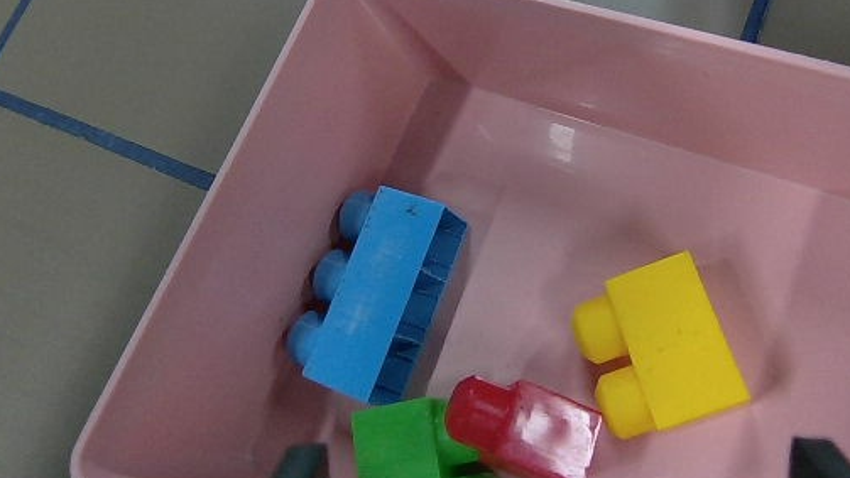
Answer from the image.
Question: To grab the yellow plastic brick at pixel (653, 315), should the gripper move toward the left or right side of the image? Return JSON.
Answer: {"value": "right"}

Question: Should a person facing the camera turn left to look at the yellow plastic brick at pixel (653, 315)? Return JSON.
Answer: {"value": "yes"}

